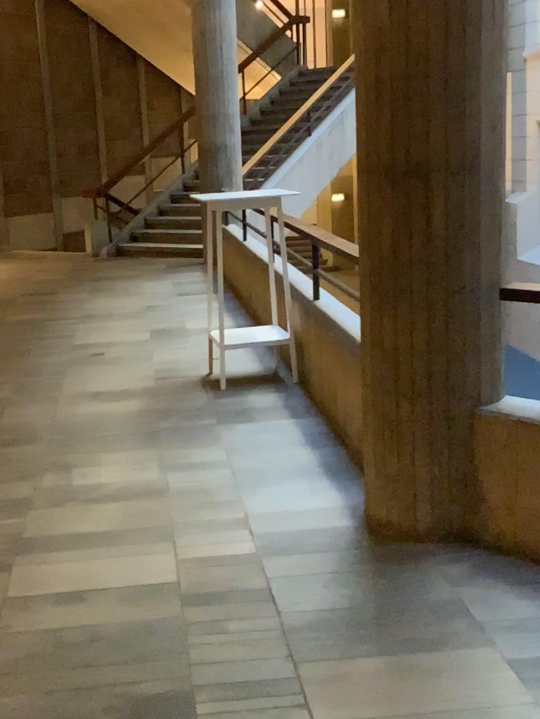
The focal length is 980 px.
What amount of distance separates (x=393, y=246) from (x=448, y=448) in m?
0.76

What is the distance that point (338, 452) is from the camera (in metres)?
4.70

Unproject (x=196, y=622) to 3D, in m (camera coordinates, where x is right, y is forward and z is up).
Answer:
(-0.24, 3.14, -0.83)

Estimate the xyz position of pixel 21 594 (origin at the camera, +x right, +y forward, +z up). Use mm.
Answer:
(-846, 3340, -803)

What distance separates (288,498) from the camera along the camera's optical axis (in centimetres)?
418

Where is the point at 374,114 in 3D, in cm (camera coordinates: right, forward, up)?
(38, 349, 88)

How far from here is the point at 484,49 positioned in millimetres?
3331

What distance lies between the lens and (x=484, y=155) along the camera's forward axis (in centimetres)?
345

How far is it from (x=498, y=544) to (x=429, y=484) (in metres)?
0.32

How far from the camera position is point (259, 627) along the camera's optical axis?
311 centimetres

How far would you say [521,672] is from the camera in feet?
9.28

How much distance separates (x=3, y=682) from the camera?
111 inches

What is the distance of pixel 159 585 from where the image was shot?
3.40 m

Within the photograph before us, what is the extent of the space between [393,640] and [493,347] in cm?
120

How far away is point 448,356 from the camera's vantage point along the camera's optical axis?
355 centimetres
